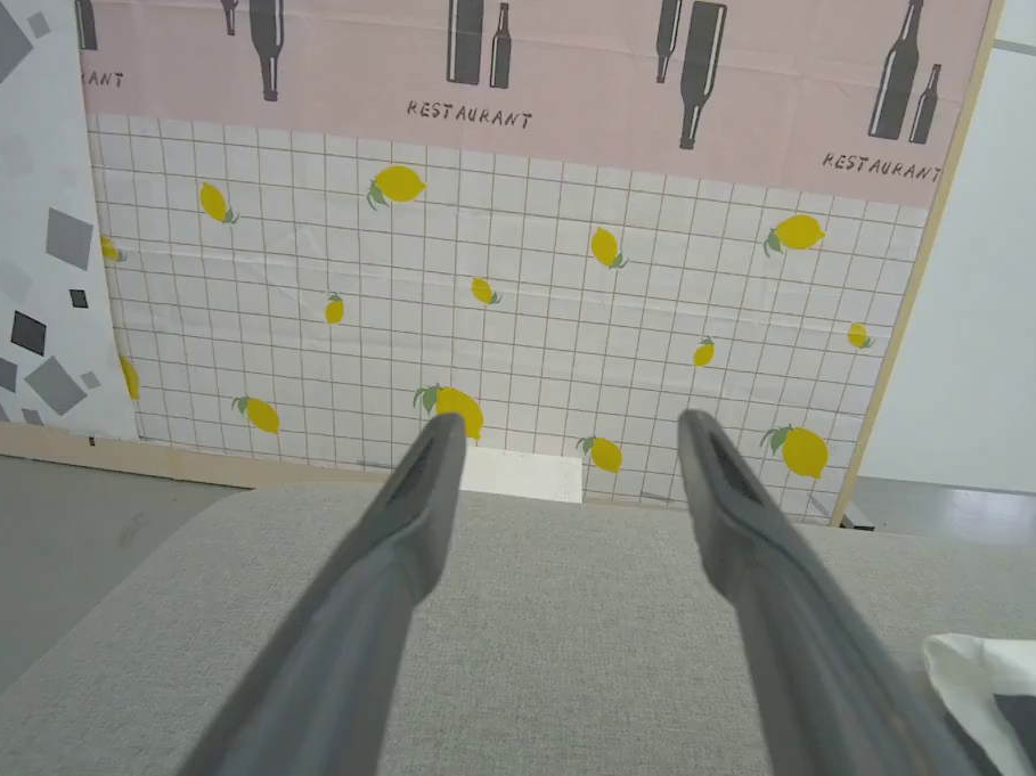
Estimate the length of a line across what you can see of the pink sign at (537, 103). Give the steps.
Actual size ≈ 124.7 cm
Opposite edges: (88, 103), (961, 103)
Size in the image = 961 - 88 = 873 px
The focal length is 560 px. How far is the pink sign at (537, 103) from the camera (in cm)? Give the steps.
Distance = focal length · actual size / size in the image = 560 · 124.7 / 873 = 80.0 cm
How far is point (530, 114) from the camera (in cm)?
78.3
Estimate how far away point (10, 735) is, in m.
0.234
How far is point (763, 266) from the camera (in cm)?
84.1
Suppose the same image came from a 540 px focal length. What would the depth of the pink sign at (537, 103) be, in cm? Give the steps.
Distance = focal length · actual size / size in the image = 540 · 124.7 / 873 = 77.1 cm
